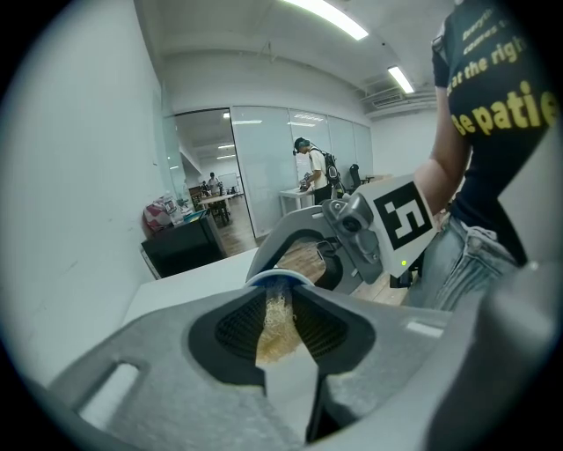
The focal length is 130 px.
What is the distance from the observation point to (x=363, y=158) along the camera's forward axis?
3.43m

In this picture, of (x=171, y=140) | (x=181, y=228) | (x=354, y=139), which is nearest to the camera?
(x=181, y=228)

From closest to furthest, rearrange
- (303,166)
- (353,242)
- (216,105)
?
1. (353,242)
2. (216,105)
3. (303,166)

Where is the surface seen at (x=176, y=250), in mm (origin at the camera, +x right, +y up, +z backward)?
(-538, -144, -580)

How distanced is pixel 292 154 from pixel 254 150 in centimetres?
75.4

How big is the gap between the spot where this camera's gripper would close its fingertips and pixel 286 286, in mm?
6

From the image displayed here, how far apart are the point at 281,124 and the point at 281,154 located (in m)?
0.57

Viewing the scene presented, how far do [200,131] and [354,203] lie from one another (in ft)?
9.81

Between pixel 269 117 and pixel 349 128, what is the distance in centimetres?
233.0

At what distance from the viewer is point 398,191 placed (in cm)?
10.1

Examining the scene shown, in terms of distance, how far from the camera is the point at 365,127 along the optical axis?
124.16 inches

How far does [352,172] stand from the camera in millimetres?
3090

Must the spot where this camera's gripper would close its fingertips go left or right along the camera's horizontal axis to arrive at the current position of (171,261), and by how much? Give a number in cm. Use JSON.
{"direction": "left", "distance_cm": 58.9}

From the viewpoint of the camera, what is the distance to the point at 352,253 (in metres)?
0.13

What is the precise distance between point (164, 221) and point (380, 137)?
5242 millimetres

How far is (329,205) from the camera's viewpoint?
134 mm

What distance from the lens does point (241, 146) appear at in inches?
76.28

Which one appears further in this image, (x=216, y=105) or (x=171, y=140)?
(x=216, y=105)

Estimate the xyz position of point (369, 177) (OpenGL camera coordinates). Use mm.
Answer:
(2482, 1269, -3210)

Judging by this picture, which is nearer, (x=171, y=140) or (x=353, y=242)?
(x=353, y=242)

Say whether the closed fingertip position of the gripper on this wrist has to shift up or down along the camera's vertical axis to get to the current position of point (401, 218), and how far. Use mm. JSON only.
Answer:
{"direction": "up", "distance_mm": 57}

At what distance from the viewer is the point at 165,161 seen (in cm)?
98.5

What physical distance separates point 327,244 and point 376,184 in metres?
0.08

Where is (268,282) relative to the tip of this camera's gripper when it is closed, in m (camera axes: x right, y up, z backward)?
(-0.018, 0.003, 0.003)

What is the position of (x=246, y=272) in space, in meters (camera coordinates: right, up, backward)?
(-0.124, -0.184, -0.466)

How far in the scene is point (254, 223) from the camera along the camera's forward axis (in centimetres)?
240.6

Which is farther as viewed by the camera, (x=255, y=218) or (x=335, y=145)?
(x=335, y=145)
